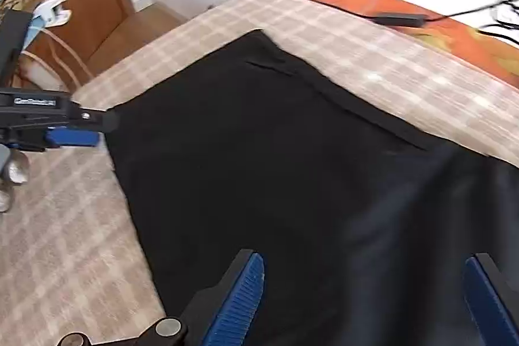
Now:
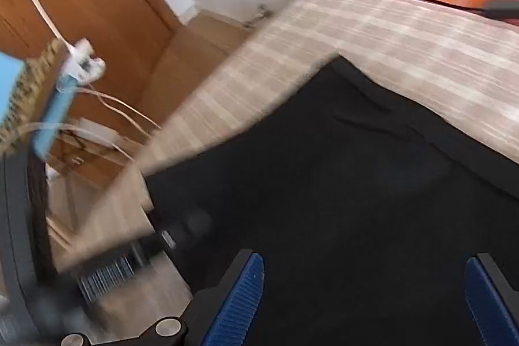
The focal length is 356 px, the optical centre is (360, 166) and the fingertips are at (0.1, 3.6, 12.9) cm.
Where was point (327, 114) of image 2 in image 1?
[241, 60]
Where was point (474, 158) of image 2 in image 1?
[334, 92]
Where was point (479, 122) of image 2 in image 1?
[343, 76]
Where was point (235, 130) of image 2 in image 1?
[173, 69]
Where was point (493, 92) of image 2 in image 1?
[360, 62]
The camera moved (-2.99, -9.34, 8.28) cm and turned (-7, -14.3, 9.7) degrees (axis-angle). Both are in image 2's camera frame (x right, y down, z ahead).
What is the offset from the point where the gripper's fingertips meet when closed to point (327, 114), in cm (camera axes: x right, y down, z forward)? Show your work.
Same point in image 1: (241, 60)
Lens distortion: too large to triangulate
Depth ≈ 25.8 cm
Right of the camera = (x - centre x) × depth / focal length = (327 - 360) × 25.8 / 356 = -2.4 cm
Down from the camera = (y - centre y) × depth / focal length = (114 - 166) × 25.8 / 356 = -3.8 cm
Offset = (right, down, depth) - fingertips = (-2.4, -3.8, 25.8) - (0.1, 3.6, 12.9) = (-2.5, -7.4, 12.9) cm
Would the fingertips close on that exact spot? no
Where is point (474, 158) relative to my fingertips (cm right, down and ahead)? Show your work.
Same point in image 1: (334, 92)
Lens distortion: small
With the camera's turn undone = (334, 92) rotated by (7, 14.3, -9.7) degrees = (407, 42)
Parallax in y = 42 - 158 = -116 px
Pixels from centre = 42 - 166 = -124 px
Depth = (focal length × move down - pixels from centre × move ahead) / parallax = (356 × (-9.34) - (-124) × 8.28) / (-116) = (-3325.04 - (-1026.72)) / (-116) = -2298.32 / (-116) = 19.8 cm
Right of the camera ≈ 6.6 cm
Down from the camera ≈ -0.5 cm
Offset = (right, down, depth) - fingertips = (6.6, -0.5, 19.8) - (0.1, 3.6, 12.9) = (6.5, -4.1, 6.9) cm
Would the fingertips close on that exact spot? no
